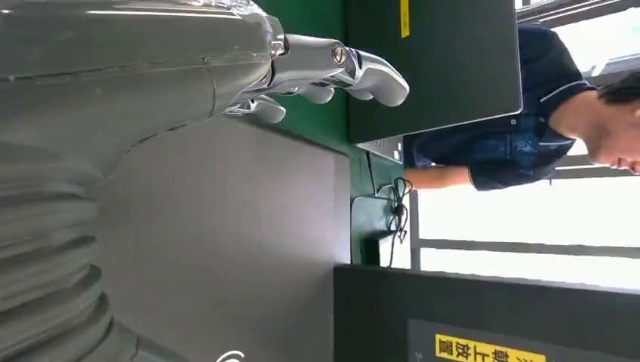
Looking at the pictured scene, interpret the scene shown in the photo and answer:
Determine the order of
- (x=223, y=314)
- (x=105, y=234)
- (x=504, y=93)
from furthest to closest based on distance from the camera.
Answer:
(x=504, y=93)
(x=223, y=314)
(x=105, y=234)

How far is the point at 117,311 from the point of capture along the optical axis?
166 millimetres

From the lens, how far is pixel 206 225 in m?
0.219

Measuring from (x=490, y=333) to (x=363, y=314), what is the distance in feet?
0.384

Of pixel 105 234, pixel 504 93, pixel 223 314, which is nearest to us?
pixel 105 234

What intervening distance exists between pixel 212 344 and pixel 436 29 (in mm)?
392

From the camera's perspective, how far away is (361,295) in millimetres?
331

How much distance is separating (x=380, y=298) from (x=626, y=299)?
18.7cm

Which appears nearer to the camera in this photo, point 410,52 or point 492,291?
point 492,291

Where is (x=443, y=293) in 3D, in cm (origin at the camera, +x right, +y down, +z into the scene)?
(10.6, 10.0, 29.0)

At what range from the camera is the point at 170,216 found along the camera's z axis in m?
0.196

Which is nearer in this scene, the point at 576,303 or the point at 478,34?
the point at 576,303

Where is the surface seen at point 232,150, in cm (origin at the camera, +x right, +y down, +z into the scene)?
(-7.0, -2.4, 24.5)

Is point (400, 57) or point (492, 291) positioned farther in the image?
point (400, 57)

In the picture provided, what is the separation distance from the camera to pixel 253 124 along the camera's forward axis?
0.265 m

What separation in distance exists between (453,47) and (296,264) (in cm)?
29.4

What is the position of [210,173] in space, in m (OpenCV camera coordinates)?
(-0.080, -0.006, 0.225)

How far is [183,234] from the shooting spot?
203mm

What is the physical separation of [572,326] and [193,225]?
281 millimetres

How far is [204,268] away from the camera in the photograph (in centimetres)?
21.5

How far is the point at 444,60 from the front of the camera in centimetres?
36.9

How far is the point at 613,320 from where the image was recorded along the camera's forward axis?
225mm

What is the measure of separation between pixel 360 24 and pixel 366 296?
1.200 ft
